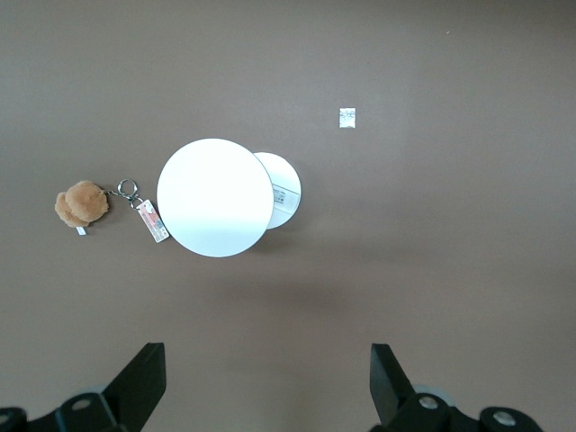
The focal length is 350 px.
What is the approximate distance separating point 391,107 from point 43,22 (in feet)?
1.80

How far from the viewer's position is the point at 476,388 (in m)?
0.60

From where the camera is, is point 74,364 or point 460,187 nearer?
point 460,187

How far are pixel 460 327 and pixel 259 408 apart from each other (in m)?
0.38

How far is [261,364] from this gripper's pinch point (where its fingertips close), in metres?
0.48

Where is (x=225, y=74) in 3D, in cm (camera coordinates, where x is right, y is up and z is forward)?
(-10.0, 22.4, 53.4)

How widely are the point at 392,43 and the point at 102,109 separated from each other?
18.14 inches

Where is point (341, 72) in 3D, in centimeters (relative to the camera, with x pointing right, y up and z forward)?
(7.7, 22.4, 52.8)

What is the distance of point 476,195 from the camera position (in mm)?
551

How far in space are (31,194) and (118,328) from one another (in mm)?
264

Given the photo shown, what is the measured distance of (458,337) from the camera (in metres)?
0.59

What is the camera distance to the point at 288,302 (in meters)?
0.59

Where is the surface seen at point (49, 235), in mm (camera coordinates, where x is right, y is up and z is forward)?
(-404, -26, 580)

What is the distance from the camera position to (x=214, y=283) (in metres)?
0.58

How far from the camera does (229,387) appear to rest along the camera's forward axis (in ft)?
2.01

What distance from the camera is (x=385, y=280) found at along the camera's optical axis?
22.67 inches

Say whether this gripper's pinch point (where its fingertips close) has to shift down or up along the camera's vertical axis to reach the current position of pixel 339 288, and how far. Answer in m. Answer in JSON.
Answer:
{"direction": "down", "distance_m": 0.052}

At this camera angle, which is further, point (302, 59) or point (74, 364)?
point (74, 364)

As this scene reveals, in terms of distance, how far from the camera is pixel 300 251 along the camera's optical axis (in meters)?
0.57

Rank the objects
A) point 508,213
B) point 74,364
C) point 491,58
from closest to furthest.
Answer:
1. point 491,58
2. point 508,213
3. point 74,364

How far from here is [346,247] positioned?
0.57 metres

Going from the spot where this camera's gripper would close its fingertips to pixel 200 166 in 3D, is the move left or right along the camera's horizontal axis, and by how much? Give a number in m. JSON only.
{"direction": "left", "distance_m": 0.076}

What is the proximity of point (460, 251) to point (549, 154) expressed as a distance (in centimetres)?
20.1

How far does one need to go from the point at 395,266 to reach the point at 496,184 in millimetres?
204

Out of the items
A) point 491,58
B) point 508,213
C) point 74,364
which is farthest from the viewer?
point 74,364

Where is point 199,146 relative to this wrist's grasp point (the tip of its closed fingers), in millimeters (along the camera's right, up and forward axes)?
(-77, 132, 167)

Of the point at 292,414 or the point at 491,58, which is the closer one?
the point at 491,58
